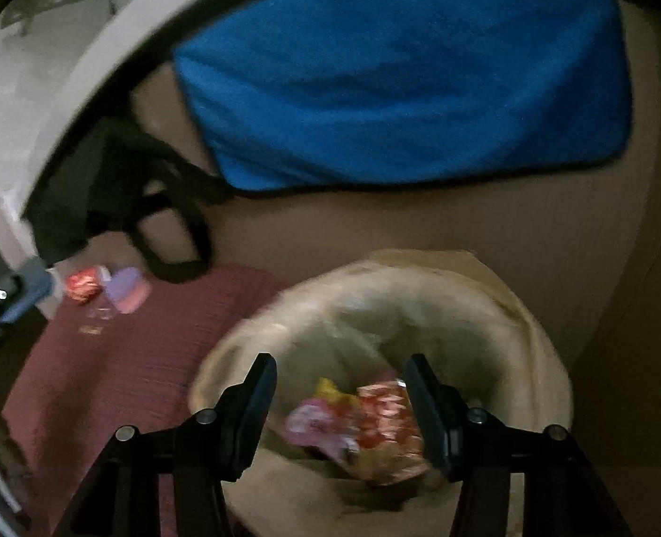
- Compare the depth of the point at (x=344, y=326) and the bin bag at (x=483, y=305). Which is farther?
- The point at (x=344, y=326).
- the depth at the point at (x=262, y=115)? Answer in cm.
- 19.6 cm.
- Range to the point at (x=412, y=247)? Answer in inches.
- 10.1 in.
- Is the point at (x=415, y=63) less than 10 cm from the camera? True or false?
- False.
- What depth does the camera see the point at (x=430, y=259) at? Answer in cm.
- 24.4 cm.
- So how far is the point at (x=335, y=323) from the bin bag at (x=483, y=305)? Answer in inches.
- 5.1 in.
